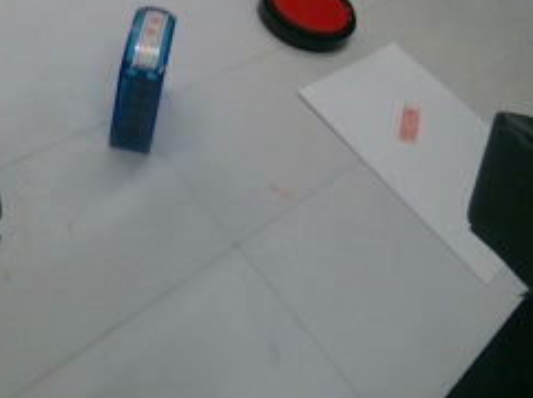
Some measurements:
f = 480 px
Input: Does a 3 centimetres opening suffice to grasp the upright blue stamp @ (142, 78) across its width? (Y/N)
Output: Y
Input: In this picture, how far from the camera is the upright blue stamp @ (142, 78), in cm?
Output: 21.2
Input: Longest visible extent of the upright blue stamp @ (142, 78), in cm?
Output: 6.9
